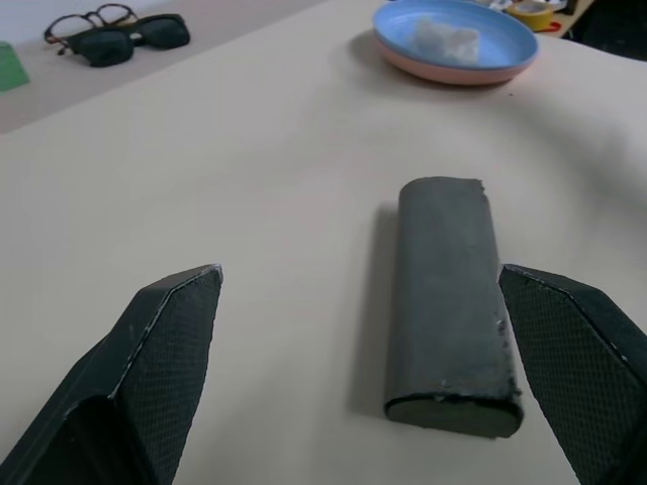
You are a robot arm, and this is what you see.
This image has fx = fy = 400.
Given 40 centimeters, is point (x=353, y=411) nearer the camera than that? Yes or no? Answer: Yes
Given 15 centimeters, is point (x=209, y=286) nearer the camera than that? Yes or no? Answer: Yes
Given 20 centimeters, is the salmon pink plate near (x=445, y=74) nearer the camera than that? Yes or no? Answer: No
Given 50 centimeters, is point (x=412, y=258) nearer the camera than that? Yes or no? Answer: Yes
Given 60 centimeters, is point (x=430, y=233) nearer the camera than that? Yes or no? Answer: Yes
